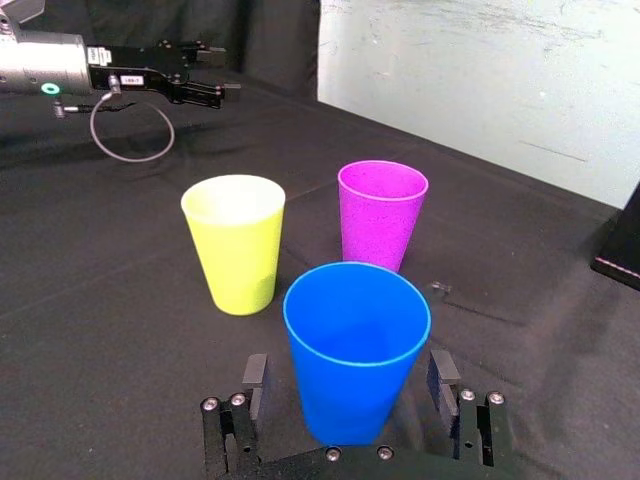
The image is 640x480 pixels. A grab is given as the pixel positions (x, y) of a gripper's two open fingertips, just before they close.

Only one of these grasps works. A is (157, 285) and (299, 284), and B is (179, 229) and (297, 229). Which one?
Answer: B

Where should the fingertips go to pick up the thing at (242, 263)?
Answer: [[171, 242], [301, 231]]

